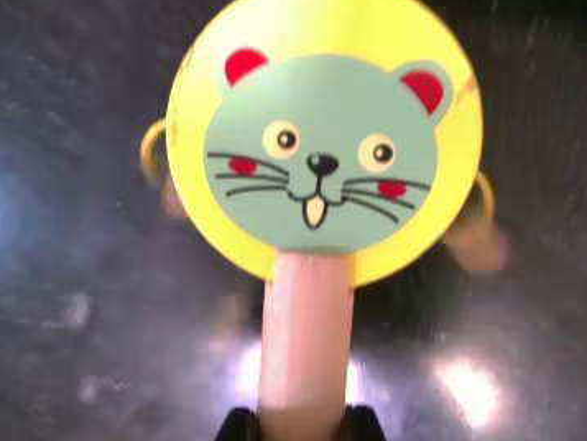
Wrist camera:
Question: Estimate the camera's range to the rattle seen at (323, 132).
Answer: around 8.2cm

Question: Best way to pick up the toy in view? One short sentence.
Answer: Grip it by the straight handle, keeping clear of the loops on the sides.

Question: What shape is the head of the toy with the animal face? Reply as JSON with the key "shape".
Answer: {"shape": "round"}

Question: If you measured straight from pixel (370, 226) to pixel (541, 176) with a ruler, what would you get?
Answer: around 6.2cm

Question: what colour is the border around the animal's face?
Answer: bright yellow

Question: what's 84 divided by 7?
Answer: 12

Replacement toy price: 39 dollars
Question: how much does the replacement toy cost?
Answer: 39 dollars

